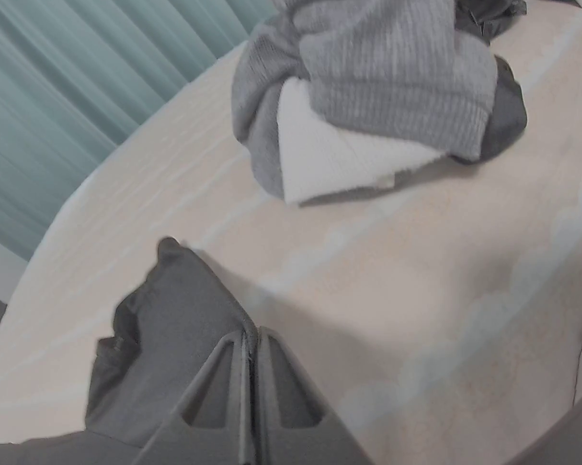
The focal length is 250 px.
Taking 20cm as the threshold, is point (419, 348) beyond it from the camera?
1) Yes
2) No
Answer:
2) No
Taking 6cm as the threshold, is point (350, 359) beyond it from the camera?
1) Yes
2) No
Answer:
1) Yes
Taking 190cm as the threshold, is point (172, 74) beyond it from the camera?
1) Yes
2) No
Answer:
2) No
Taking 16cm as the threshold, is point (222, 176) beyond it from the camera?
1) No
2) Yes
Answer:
2) Yes
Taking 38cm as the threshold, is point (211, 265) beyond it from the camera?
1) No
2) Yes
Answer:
1) No
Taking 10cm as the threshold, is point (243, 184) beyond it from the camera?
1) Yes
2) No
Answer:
1) Yes
